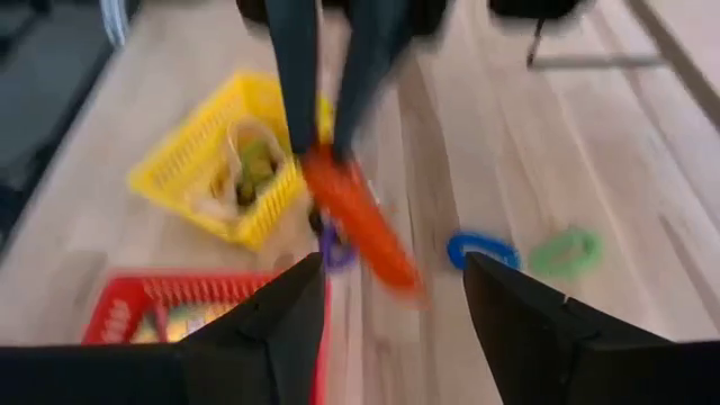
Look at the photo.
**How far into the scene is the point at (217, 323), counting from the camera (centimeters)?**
6.4 cm

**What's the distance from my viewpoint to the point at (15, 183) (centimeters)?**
35.0 cm

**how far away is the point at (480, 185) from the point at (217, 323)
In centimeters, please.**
31.7 cm

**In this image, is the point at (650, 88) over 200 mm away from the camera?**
Yep

